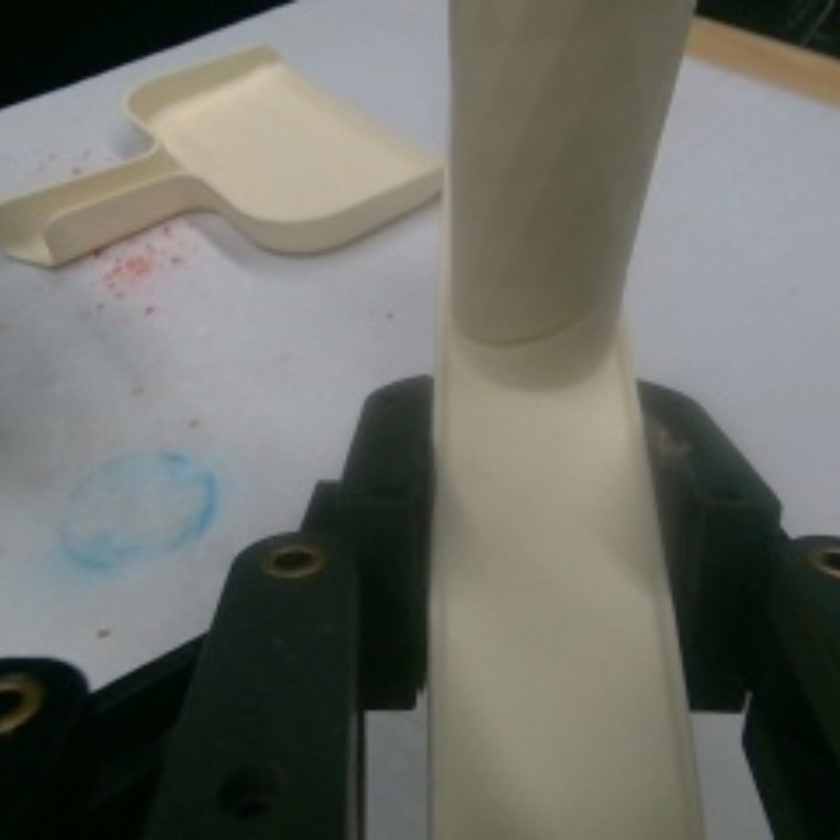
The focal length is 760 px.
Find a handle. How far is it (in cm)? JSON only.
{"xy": [64, 218], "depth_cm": 31.3}
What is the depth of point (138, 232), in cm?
33.8
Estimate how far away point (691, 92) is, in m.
0.415
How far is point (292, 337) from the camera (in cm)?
29.1
